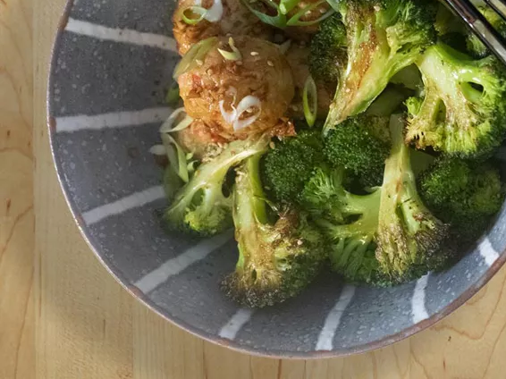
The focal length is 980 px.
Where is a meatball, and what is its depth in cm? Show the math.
Position in the image: (240, 88)
Endpoints: (181, 93), (292, 84)
Size in pixels = √((292 - 181)² + (93 - 84)²) = 111 px
True size ≈ 4.0 cm
Depth = focal length · true size / size in pixels = 980 · 4.0 / 111 = 35.3 cm
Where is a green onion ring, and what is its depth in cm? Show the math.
Position in the image: (310, 101)
Endpoints: (309, 75), (310, 126)
Size in pixels = √((310 - 309)² + (126 - 75)²) = 51 px
True size ≈ 1.9 cm
Depth = focal length · true size / size in pixels = 980 · 1.9 / 51 = 36.5 cm
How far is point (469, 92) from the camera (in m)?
0.333
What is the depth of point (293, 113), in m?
0.365
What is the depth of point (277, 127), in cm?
36.0
